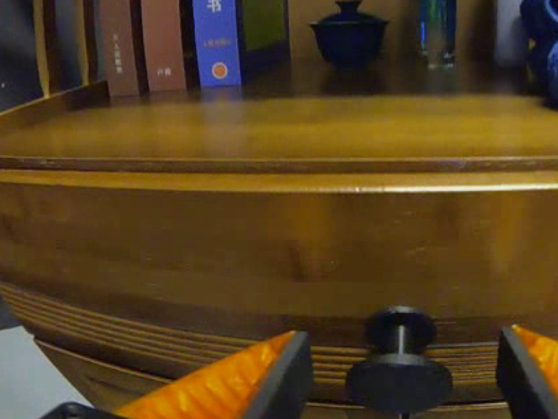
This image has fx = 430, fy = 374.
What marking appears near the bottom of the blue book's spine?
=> An orange circular mark
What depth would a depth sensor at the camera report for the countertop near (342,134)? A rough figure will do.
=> Approximately 17 cm.
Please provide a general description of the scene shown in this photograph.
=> The photograph shows a brown wooden piece of furniture with a dark round knob on its front. Several upright books, a dark lidded vessel and other items stand on top of it. Parts of a gripper with orange and black elements are visible at the lower edge.
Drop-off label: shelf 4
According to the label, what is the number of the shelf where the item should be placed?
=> The item should be placed on shelf 4.
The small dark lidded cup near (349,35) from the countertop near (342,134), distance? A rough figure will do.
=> Approximately 22 cm.
